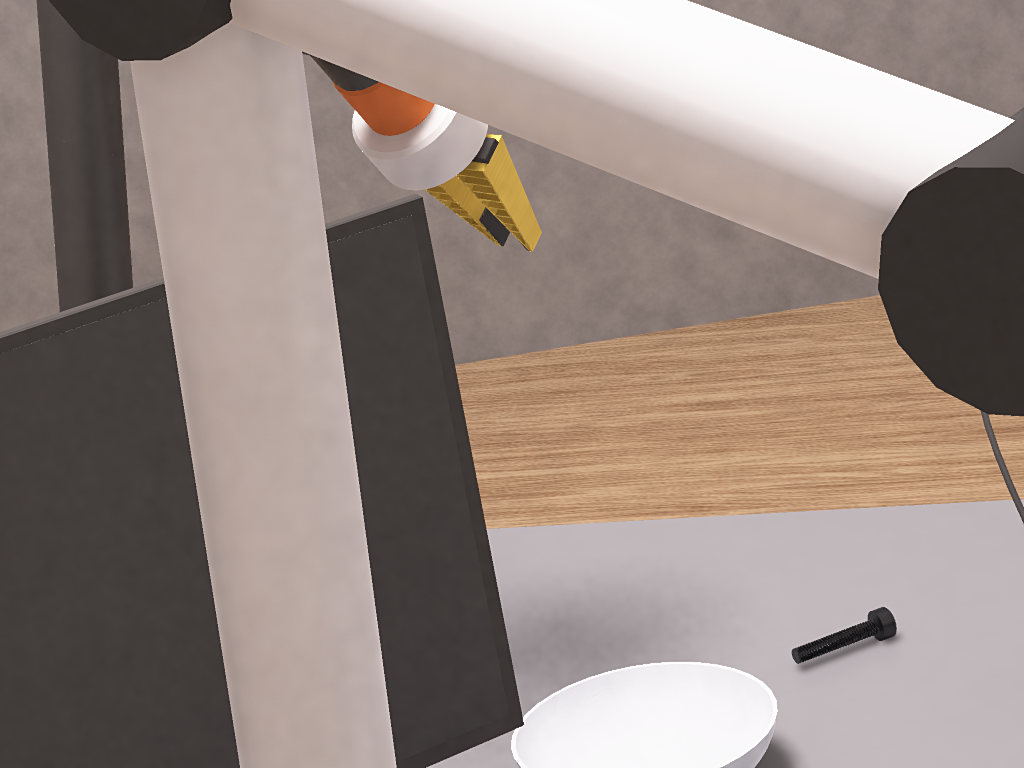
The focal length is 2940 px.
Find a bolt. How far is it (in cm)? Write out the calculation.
Position in the image: (874, 627)
Edges: (793, 656), (894, 619)
Size in pixels = sqrt((894 - 793)**2 + (656 - 619)**2) = 108 px
Actual size ~ 8.1 cm
Distance from the camera = focal length * actual size / size in pixels = 2940 * 8.1 / 108 = 220.5 cm
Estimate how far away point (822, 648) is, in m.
2.094
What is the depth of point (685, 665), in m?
2.026
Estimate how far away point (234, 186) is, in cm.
134.1
